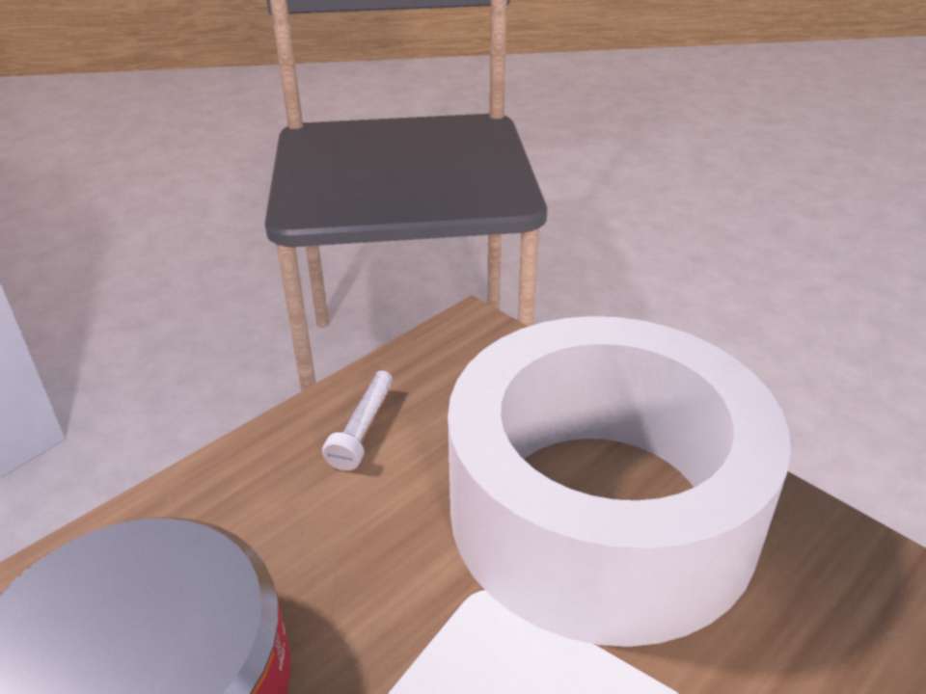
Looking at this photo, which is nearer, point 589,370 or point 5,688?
point 5,688

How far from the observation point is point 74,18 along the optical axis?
299.6 cm

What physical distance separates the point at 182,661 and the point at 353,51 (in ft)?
10.534

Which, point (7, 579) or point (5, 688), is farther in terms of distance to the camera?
point (7, 579)

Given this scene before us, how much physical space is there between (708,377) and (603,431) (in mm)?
56

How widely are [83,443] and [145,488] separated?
1.367 m

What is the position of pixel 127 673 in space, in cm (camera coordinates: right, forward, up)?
(-8.7, 21.7, -8.5)

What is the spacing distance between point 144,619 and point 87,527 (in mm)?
86

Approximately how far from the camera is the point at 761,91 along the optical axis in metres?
2.916

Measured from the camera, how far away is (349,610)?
0.892 feet

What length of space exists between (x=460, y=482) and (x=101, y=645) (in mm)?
111

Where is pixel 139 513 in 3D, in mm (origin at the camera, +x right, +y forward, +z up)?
(-119, 306, -61)

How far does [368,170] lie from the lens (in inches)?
55.30

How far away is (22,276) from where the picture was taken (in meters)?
2.003

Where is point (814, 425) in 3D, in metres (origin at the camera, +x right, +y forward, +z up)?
(0.663, 1.567, -0.148)

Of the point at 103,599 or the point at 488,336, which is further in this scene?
the point at 488,336

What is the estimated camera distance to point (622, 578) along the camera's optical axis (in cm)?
24.0

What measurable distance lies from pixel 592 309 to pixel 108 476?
1.051 meters

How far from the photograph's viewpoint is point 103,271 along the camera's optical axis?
2.017 meters

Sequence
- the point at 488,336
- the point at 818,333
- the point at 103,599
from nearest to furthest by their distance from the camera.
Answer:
the point at 103,599 → the point at 488,336 → the point at 818,333

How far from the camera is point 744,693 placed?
24.8 cm

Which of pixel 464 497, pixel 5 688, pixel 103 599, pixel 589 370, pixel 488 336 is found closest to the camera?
pixel 5 688

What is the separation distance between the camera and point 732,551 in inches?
9.64
